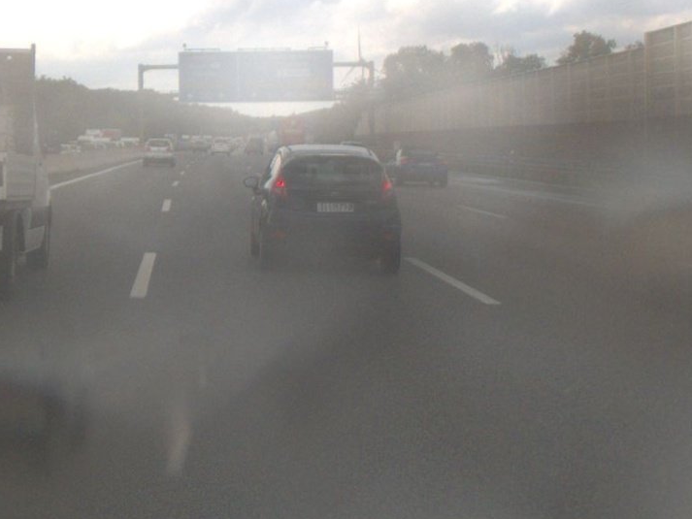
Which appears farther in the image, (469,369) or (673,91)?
(673,91)

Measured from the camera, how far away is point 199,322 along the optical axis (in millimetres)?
13313

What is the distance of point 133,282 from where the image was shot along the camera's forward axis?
16897 mm

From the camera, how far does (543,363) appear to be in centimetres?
1154

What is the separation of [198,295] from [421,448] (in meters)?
7.98

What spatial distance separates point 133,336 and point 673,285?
26.1ft

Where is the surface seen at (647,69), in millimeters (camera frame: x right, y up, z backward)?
(11332, 6873, -60361)

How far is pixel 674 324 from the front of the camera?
14.3m

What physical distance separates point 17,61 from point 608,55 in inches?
2540

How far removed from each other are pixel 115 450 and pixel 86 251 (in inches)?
537

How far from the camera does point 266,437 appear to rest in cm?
820

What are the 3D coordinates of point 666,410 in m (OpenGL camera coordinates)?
(1.89, -0.85, -9.69)

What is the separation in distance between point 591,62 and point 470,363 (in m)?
70.3

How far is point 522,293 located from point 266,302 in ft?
10.0

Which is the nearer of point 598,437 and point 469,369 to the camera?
point 598,437

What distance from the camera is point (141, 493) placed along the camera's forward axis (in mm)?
6927

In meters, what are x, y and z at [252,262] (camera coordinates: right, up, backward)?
(-1.18, -0.04, -19.85)

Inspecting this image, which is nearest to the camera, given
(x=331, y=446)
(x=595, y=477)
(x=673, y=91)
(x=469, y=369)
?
(x=595, y=477)

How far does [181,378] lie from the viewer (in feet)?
33.4

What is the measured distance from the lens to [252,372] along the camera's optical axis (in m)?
10.8

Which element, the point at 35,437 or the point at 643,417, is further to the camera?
the point at 643,417

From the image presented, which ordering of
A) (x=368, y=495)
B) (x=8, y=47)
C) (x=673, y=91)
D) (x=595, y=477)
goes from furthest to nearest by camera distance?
(x=673, y=91), (x=8, y=47), (x=595, y=477), (x=368, y=495)

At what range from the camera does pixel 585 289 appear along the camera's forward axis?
17464mm
